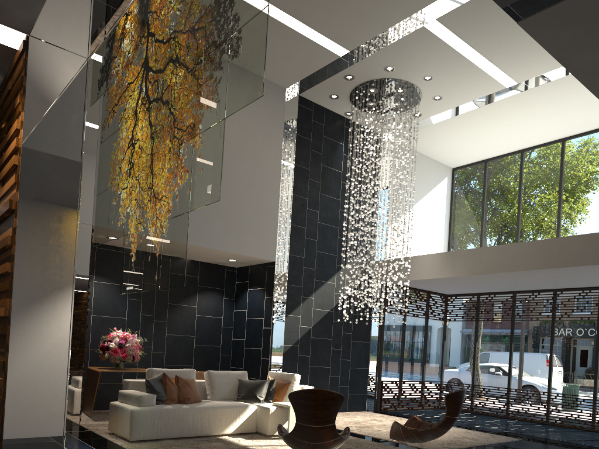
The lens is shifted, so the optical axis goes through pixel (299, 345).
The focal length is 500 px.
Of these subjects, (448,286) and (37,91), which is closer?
(37,91)

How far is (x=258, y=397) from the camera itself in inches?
287

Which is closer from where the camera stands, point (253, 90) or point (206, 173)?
point (253, 90)

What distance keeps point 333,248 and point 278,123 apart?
2.52 m

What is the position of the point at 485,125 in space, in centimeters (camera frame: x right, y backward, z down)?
(371, -1008, -440)

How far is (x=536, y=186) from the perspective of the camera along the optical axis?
10.8 meters

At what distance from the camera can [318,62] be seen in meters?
8.25

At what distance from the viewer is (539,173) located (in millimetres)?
10804

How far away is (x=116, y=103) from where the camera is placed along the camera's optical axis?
522 cm

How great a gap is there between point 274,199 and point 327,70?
7.44 ft

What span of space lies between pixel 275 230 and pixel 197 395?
145 inches

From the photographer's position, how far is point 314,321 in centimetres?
974

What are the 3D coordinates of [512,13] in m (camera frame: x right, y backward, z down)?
(0.95, -2.26, -1.49)

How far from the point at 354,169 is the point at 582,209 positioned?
15.2ft

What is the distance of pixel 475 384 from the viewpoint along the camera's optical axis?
11.6 meters

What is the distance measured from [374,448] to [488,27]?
20.0 ft

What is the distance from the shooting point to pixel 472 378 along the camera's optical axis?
11744 mm

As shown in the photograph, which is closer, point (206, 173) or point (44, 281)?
point (44, 281)

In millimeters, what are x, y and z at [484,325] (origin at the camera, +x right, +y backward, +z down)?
(4249, -11614, -453)

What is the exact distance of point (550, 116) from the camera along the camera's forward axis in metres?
9.57

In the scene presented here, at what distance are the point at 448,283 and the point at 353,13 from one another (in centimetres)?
541

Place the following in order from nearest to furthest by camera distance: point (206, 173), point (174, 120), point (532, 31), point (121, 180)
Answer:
1. point (532, 31)
2. point (206, 173)
3. point (174, 120)
4. point (121, 180)

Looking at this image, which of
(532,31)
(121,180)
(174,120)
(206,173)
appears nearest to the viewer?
(532,31)
